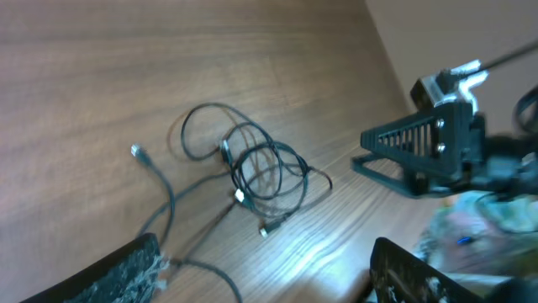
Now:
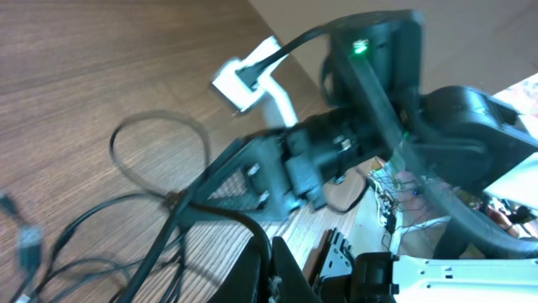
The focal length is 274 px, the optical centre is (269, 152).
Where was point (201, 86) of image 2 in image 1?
[301, 72]
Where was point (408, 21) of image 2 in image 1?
moved
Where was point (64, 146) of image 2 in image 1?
[176, 98]
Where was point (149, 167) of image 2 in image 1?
[240, 139]
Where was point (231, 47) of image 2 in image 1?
[336, 40]
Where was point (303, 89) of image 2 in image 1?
[393, 101]
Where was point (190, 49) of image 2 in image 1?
[299, 32]
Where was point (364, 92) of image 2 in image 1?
moved
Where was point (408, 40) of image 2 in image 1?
moved
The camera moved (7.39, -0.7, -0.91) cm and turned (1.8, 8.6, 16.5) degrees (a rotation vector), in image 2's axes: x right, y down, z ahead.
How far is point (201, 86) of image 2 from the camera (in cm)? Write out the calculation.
In image 1: (301, 72)
Lens distortion: small
Without the rotation = (301, 72) rotated by (-1.8, -8.6, -16.5) degrees = (238, 81)
Shift in x = 238 - 201 = 37 px
Pixels from centre = 238 - 269 = -31 px
Depth = (focal length × move right - pixels from centre × move ahead) / shift = (274 × 7.39 - (-31) × (-0.91)) / 37 = (2024.86 - 28.21) / 37 = 1996.65 / 37 = 54.0 cm
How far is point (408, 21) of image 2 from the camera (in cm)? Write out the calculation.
In image 1: it moved, so can't triangulate
Depth ≈ 19.1 cm
